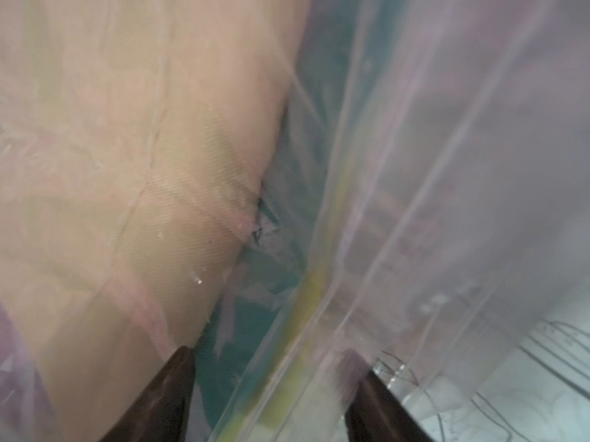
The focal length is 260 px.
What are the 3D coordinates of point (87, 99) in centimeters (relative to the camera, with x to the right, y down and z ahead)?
(-7.5, -4.1, 8.7)

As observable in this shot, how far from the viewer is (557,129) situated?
3.66 inches

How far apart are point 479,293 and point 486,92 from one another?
0.225 ft

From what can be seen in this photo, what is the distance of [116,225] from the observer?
0.093 m

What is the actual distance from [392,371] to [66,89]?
173mm

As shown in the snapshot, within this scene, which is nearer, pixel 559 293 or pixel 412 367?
pixel 559 293

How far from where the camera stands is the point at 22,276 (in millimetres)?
110

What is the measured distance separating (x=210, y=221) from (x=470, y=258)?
98 millimetres

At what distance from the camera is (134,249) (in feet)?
0.307

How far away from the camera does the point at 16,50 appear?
90 millimetres

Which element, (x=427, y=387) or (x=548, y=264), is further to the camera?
(x=427, y=387)

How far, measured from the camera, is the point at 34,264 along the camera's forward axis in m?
0.107

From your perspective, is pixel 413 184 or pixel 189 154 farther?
pixel 413 184

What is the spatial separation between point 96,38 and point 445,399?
0.183 metres

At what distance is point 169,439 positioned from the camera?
0.248 feet

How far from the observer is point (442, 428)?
0.388 ft

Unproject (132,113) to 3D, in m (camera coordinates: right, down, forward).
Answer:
(-0.056, -0.035, 0.084)

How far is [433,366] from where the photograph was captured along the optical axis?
11.7 centimetres

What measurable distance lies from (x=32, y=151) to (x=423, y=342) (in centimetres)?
17.9

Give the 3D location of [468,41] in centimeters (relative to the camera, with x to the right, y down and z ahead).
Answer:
(6.1, -6.0, 9.9)

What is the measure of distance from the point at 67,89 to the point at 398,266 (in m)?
0.147
